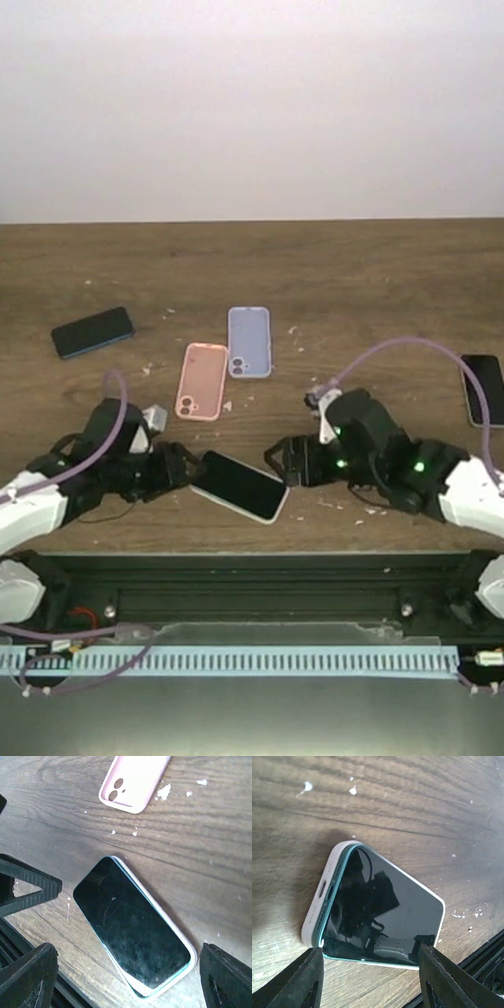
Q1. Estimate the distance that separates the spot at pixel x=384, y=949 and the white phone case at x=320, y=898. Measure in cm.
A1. 6.6

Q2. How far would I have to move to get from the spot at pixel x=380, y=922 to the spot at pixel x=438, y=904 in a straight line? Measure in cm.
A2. 9.0

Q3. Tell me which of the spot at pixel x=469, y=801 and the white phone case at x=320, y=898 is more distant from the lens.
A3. spot at pixel x=469, y=801

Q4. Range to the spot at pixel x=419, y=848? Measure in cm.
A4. 20.1

